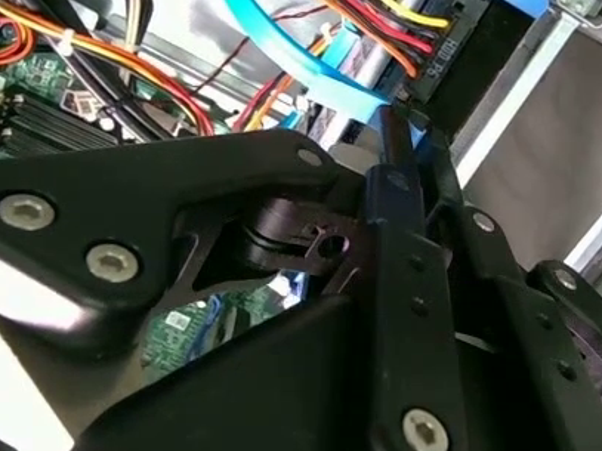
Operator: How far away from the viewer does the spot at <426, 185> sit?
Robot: 13.3 cm
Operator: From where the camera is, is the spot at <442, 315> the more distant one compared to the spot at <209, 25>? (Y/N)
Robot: N
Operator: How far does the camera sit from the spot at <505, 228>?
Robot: 26.0 cm
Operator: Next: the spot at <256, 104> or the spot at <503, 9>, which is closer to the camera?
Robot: The spot at <503, 9>
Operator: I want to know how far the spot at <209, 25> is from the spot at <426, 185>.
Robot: 21.0 cm
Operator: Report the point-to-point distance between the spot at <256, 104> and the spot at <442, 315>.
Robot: 18.4 cm
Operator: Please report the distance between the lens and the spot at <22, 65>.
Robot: 30.5 cm
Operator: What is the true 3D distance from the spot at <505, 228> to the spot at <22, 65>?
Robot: 25.1 cm
